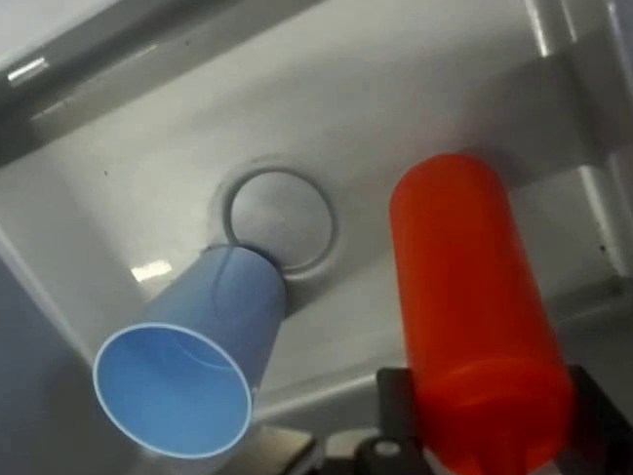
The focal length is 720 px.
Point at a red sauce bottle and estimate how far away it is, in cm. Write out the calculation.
Pixel: (462, 267)
Endpoints: (407, 353), (551, 328)
Apparent size = sqrt((551 - 407)^2 + (353 - 328)^2) = 146 px
Actual size ≈ 3.3 cm
Depth = focal length * actual size / apparent size = 720 * 3.3 / 146 = 16.3 cm
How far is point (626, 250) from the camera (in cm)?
23.4
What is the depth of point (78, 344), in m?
0.29
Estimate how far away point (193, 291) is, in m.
0.23
